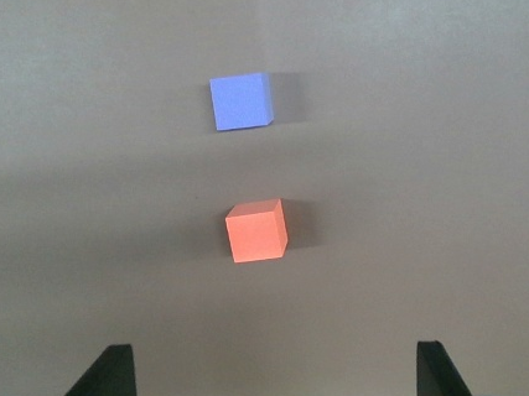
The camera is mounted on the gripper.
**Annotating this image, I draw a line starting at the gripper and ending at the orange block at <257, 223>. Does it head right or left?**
left

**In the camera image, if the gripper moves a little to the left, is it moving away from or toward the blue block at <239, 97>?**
toward

